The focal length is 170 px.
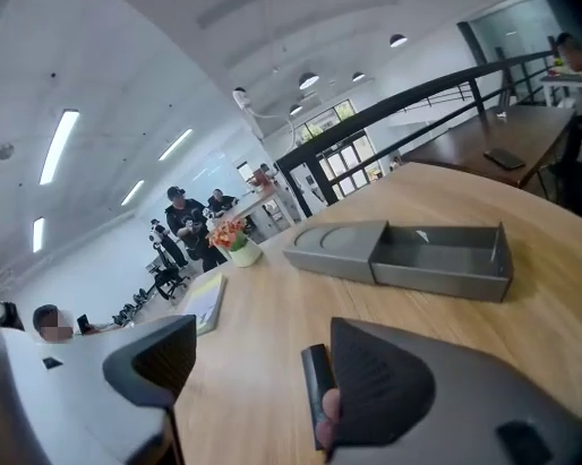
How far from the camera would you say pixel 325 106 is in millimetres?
5810

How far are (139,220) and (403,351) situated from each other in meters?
7.43

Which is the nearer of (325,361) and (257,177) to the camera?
(325,361)

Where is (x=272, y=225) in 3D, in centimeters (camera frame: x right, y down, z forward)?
(-37.4, -13.9, 343.6)

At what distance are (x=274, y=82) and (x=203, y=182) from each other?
12.290ft

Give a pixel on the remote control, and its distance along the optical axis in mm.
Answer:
(316, 387), 187 mm

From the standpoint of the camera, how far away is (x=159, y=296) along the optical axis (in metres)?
3.64

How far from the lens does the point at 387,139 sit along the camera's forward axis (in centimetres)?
597.5

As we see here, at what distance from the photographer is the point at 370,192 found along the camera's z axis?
24.19 inches

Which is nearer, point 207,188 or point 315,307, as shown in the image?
point 315,307

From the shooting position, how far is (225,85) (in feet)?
5.39

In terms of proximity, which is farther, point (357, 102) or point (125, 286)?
point (357, 102)

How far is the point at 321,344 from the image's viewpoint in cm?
24.8

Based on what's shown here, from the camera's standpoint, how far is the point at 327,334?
0.27 meters

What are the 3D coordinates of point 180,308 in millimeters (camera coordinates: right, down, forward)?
(-471, 333, 606)

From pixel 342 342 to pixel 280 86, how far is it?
6.42m

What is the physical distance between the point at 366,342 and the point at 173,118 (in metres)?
5.37

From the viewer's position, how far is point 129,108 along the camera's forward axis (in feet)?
6.50
